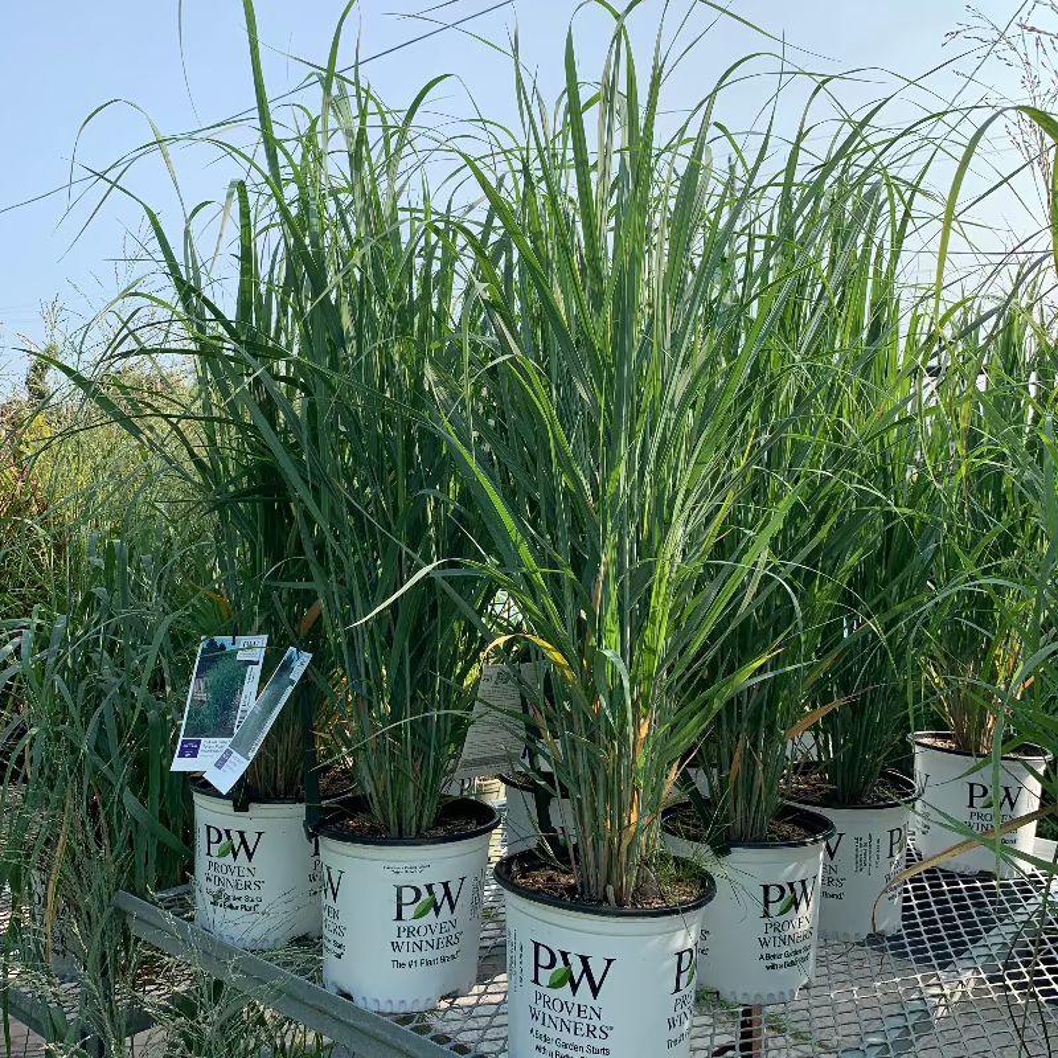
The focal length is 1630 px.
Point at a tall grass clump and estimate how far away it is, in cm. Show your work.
Location: (640, 430)
Edges: (620, 20), (634, 899)
Apparent span = sqrt((634 - 620)**2 + (899 - 20)**2) = 879 px
Physical span ~ 78.9 cm
Distance = focal length * physical span / apparent span = 1630 * 78.9 / 879 = 146.3 cm
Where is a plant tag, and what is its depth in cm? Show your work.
Location: (258, 721)
Edges: (216, 787), (303, 651)
Apparent span = sqrt((303 - 216)**2 + (787 - 651)**2) = 161 px
Physical span ~ 17.4 cm
Distance = focal length * physical span / apparent span = 1630 * 17.4 / 161 = 176.2 cm
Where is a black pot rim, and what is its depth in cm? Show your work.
Location: (593, 907)
Edges: (497, 881), (698, 910)
Apparent span = sqrt((698 - 497)**2 + (910 - 881)**2) = 203 px
Physical span ~ 18.5 cm
Distance = focal length * physical span / apparent span = 1630 * 18.5 / 203 = 148.5 cm
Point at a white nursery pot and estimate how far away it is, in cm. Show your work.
Location: (405, 911)
Edges: (360, 1004), (458, 800)
Apparent span = sqrt((458 - 360)**2 + (1004 - 800)**2) = 226 px
Physical span ~ 22.5 cm
Distance = focal length * physical span / apparent span = 1630 * 22.5 / 226 = 162.3 cm
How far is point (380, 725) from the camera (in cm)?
167.7
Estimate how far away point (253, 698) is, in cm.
178.0
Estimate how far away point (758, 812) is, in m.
1.703
